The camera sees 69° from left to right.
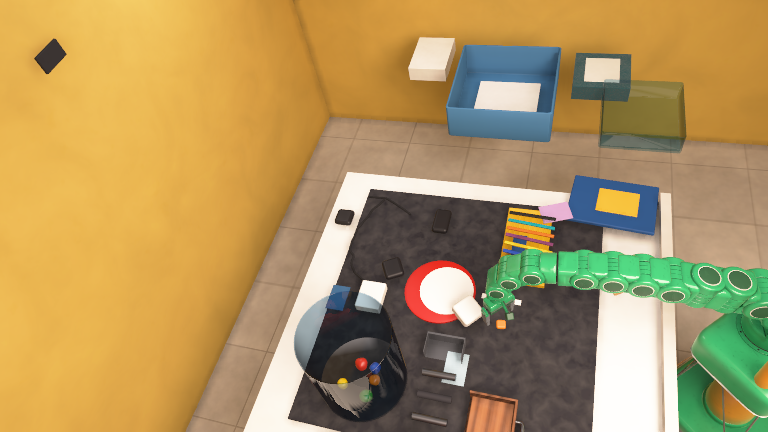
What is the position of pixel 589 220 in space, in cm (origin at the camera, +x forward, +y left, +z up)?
(227.2, -83.1, -1.8)

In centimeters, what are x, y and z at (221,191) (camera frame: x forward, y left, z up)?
(286.3, 82.8, 12.5)

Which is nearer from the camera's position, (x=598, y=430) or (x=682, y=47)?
(x=598, y=430)

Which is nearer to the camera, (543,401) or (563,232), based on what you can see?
(543,401)

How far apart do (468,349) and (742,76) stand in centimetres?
221.3

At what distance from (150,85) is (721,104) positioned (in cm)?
296.8

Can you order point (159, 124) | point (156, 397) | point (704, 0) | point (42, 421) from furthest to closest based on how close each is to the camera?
point (704, 0)
point (156, 397)
point (159, 124)
point (42, 421)

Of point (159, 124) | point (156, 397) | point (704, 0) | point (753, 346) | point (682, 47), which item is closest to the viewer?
point (753, 346)

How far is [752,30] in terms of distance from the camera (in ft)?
9.092

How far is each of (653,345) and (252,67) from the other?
231.6 centimetres

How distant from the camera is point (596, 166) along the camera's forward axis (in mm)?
3394

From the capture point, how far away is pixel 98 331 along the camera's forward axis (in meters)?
2.171

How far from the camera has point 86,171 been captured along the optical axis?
6.660 ft

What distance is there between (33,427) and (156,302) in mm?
675

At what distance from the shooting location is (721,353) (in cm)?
176.0

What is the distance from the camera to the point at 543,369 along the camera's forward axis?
1.961 m

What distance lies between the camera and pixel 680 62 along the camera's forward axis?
3.009 m

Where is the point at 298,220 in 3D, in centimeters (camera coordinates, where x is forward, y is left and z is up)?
(351.9, 53.5, -2.8)

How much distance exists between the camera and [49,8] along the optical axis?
1.814m

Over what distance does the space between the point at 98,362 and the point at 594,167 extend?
2.805 meters

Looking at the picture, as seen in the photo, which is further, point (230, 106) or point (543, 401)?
point (230, 106)

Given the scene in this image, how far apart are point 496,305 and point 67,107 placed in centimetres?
161.6

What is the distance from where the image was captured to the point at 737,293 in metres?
1.565
